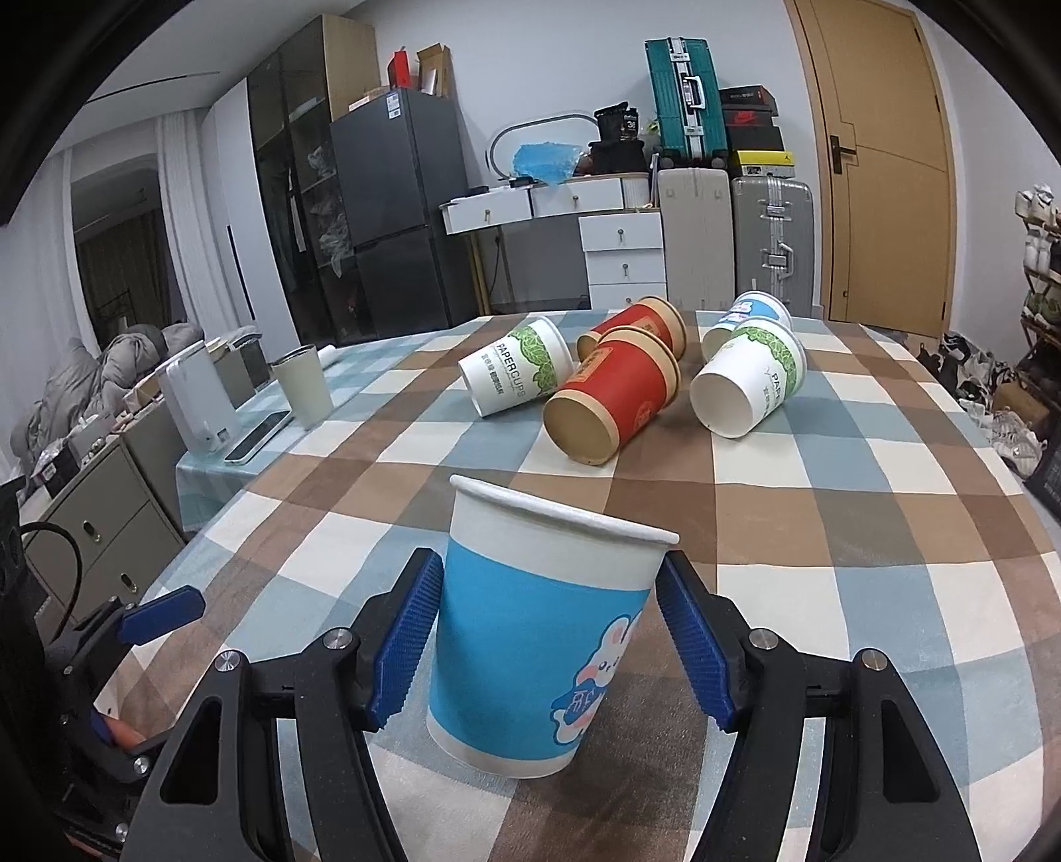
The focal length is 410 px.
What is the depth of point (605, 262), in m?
1.61
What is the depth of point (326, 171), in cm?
206.3
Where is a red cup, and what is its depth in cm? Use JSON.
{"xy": [628, 378], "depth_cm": 26.5}
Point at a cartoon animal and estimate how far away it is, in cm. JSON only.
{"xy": [572, 711], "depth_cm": 9.8}
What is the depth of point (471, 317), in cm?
233.1
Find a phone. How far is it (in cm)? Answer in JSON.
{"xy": [266, 429], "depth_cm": 70.9}
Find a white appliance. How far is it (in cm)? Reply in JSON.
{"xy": [215, 417], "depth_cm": 66.3}
